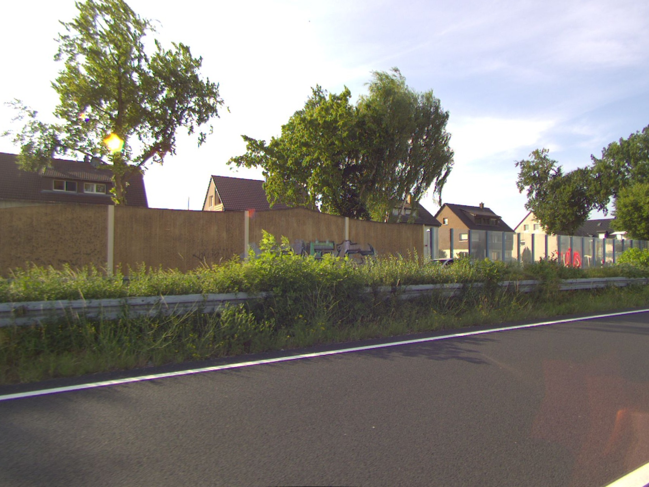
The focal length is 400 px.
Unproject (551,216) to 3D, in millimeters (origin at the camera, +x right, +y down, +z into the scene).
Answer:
(26087, -3010, 46743)

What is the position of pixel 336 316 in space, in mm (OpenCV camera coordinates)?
(224, 1315, 7486)

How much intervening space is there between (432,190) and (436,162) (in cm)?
301

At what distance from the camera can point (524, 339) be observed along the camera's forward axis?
6.75m

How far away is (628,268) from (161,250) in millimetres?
18097

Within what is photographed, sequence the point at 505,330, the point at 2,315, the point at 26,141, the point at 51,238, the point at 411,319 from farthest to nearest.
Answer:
1. the point at 26,141
2. the point at 51,238
3. the point at 411,319
4. the point at 505,330
5. the point at 2,315

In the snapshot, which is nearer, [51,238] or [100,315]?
[100,315]

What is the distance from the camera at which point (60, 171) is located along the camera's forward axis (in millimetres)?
33796

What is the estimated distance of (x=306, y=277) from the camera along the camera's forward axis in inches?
290

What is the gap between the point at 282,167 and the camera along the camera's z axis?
2745cm

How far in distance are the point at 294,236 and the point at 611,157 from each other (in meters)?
60.5

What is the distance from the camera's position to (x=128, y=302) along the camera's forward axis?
5.70 m

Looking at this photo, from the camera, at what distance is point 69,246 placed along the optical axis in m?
15.7

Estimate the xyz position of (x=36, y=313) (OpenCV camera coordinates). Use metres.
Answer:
(-3.84, 0.89, 5.21)

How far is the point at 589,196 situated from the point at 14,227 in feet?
152

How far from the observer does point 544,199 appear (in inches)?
1885

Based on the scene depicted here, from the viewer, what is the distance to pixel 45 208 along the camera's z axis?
1533 centimetres

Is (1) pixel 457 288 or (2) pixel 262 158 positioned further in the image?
(2) pixel 262 158

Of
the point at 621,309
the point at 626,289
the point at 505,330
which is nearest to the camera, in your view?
the point at 505,330

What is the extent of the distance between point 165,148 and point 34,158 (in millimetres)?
8128

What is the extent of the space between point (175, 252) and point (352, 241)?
32.2ft

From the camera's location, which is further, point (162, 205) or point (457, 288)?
point (162, 205)

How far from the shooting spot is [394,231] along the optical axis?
24.8 m
